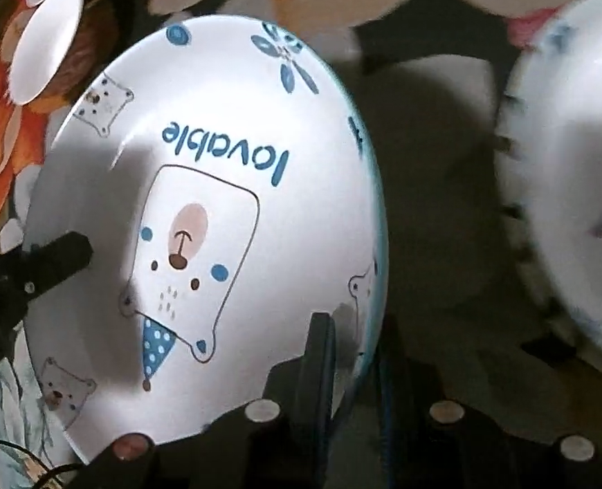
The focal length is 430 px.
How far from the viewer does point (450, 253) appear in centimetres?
19.8

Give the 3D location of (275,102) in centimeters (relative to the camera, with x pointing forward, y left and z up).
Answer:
(14.2, 0.9, 4.9)

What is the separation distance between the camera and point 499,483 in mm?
55

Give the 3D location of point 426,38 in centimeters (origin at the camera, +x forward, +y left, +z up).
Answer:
(20.4, -6.6, 11.2)

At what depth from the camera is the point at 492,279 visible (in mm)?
188

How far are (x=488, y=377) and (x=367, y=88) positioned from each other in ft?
0.537

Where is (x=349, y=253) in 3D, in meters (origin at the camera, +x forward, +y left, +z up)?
(0.124, -0.014, -0.003)

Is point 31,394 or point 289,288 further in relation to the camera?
point 31,394

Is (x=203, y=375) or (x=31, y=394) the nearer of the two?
(x=203, y=375)

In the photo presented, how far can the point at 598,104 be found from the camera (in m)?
0.150

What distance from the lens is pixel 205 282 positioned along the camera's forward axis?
159mm

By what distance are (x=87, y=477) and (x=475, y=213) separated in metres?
0.189

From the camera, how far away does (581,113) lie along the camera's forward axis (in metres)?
0.155

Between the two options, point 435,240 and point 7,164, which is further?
point 7,164

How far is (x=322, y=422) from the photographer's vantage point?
80 millimetres

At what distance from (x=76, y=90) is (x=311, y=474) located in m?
0.380

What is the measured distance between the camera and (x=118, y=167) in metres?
0.184

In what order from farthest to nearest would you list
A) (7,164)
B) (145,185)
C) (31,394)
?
(7,164) > (31,394) > (145,185)

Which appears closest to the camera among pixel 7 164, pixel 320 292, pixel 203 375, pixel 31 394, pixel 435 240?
pixel 320 292

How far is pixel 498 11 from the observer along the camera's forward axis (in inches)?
7.38

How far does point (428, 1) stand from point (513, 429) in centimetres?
23.5

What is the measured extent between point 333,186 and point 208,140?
0.062 m

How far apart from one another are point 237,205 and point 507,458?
0.401 feet
